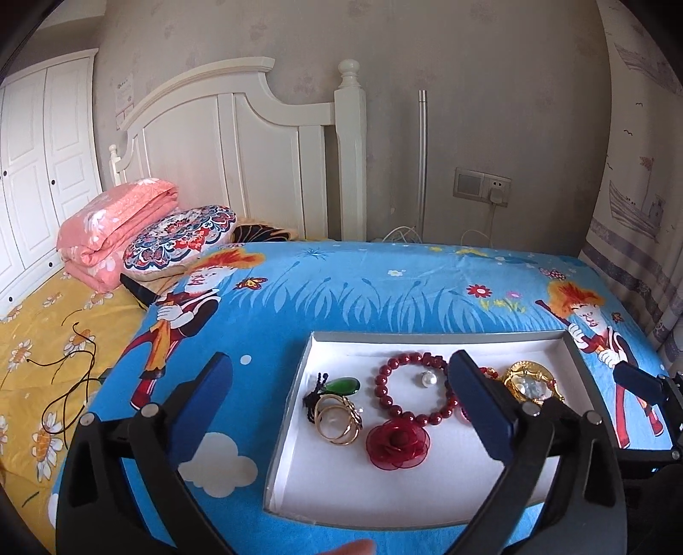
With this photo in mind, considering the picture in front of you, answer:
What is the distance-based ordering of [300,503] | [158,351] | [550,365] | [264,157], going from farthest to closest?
[264,157] > [158,351] > [550,365] > [300,503]

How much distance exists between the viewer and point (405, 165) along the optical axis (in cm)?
69.9

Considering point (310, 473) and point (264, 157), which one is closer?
point (310, 473)

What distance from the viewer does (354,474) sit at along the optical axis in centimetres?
15.8

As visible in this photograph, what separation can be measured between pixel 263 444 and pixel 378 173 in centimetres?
74.1

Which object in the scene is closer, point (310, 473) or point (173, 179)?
point (310, 473)

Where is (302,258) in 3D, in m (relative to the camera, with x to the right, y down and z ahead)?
(-0.060, -0.035, 0.414)

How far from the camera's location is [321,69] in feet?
1.981

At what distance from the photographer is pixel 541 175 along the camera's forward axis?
0.560m

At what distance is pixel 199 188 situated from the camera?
91.9 cm

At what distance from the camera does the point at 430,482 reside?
0.146 m

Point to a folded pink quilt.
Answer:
[111,222]

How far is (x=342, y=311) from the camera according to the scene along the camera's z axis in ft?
1.055

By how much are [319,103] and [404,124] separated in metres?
0.266

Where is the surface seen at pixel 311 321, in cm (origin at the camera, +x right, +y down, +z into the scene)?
(-3.4, 4.8, 30.7)

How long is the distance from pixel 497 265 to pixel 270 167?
0.721 metres

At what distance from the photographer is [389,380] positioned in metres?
0.228

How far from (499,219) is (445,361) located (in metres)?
0.644

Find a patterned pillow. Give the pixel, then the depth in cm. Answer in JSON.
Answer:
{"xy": [179, 235], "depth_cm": 58.1}
